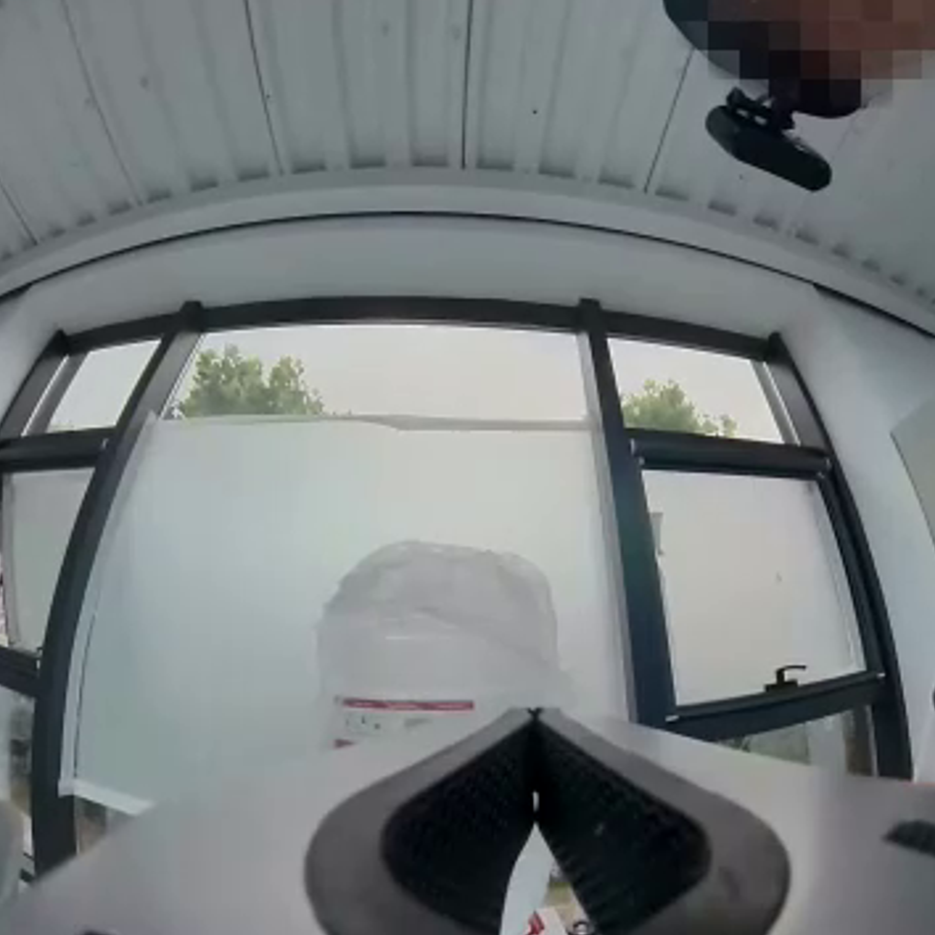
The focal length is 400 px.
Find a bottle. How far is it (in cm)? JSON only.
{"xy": [439, 640], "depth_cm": 35.0}
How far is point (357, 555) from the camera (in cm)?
100.8
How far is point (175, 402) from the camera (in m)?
1.14
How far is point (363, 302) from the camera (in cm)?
135.0
